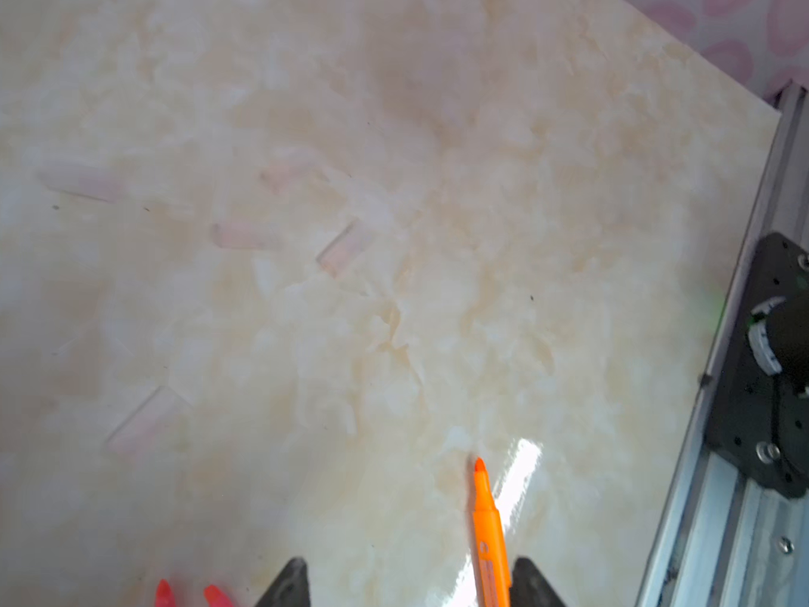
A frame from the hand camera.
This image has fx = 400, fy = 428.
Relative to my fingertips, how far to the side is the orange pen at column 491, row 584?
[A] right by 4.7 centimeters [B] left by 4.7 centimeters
[A] right by 4.7 centimeters
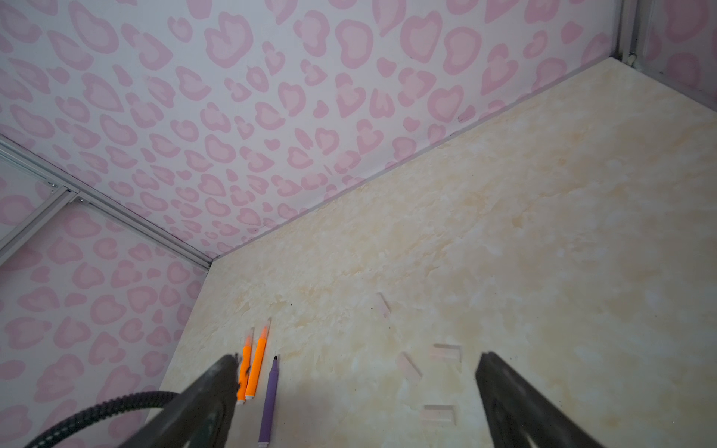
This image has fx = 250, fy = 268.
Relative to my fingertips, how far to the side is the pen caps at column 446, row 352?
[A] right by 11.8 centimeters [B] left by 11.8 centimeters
[A] right by 11.8 centimeters
